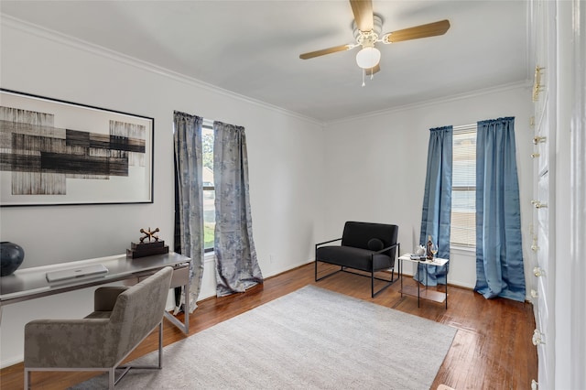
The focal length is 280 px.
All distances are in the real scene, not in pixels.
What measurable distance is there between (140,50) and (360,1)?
2107mm

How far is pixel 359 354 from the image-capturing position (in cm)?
236

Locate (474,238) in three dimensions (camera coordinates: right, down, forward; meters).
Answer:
(2.52, 0.60, 3.87)

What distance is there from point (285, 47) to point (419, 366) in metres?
2.94

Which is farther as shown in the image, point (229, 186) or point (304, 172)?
point (304, 172)

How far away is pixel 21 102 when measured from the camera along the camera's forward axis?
2229mm

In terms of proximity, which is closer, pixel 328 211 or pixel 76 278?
pixel 76 278

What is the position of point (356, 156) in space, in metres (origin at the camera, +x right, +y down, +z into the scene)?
(1.13, -0.69, 4.98)

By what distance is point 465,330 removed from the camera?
9.04 feet

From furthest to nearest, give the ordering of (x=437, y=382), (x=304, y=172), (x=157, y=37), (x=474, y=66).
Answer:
(x=304, y=172) > (x=474, y=66) > (x=157, y=37) > (x=437, y=382)

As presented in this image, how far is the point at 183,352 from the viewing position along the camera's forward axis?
2.37m

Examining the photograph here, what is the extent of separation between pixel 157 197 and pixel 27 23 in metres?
1.74

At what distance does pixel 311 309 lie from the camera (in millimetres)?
3203

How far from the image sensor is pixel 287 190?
4.74m

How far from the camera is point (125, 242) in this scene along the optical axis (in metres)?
2.83

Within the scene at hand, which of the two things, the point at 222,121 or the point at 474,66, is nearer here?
the point at 474,66

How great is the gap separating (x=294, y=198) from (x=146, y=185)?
8.12ft

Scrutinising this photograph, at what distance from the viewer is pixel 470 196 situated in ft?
12.8

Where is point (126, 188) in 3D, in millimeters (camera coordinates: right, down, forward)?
(-1673, -69, 2814)

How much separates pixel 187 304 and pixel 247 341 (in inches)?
26.4

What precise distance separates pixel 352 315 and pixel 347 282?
108cm

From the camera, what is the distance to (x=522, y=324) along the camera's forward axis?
286cm

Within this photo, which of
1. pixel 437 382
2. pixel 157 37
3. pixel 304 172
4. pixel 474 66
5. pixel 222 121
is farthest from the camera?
pixel 304 172
